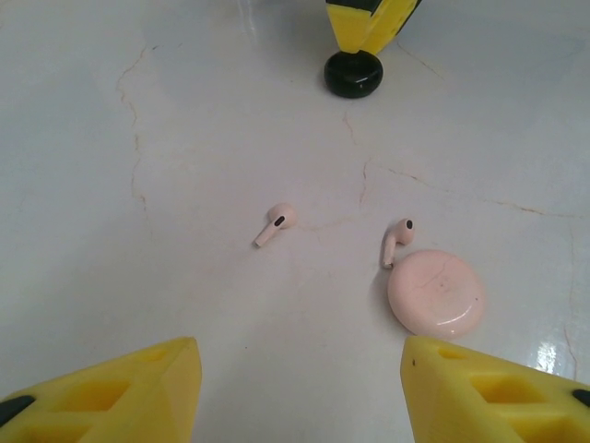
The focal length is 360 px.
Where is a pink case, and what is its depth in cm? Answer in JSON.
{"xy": [435, 292], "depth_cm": 18.4}
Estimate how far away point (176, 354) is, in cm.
8.2
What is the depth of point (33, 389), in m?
0.069
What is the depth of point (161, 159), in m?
0.270
